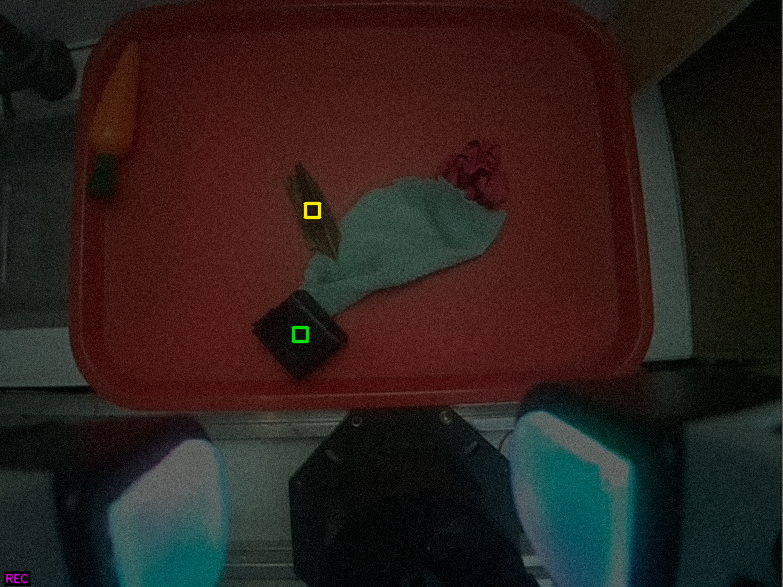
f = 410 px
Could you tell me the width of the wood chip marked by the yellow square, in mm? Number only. 25
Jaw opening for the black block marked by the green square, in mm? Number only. 44
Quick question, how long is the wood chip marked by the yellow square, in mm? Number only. 70
